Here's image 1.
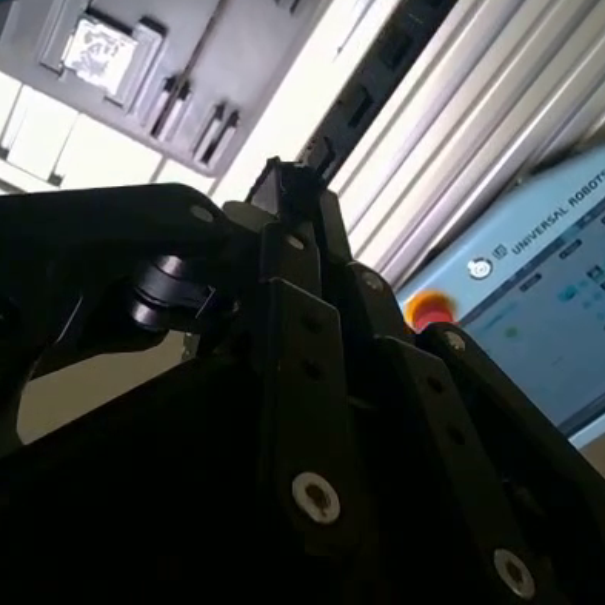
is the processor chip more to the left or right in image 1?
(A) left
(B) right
A
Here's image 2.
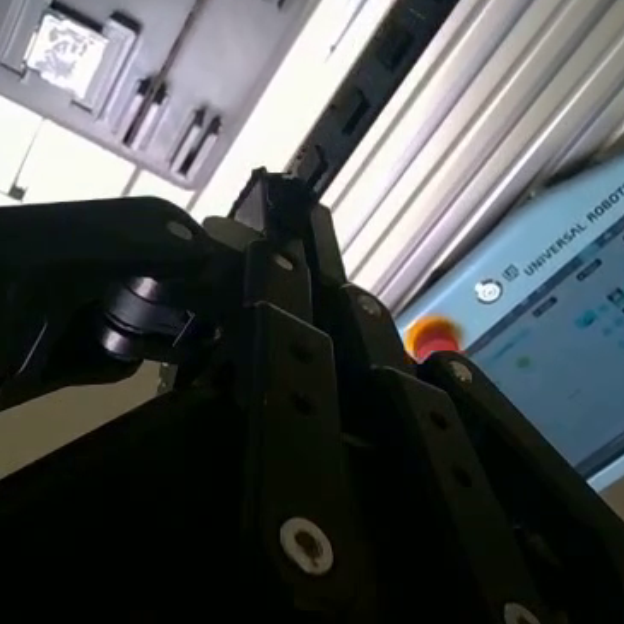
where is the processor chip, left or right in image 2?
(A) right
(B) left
B
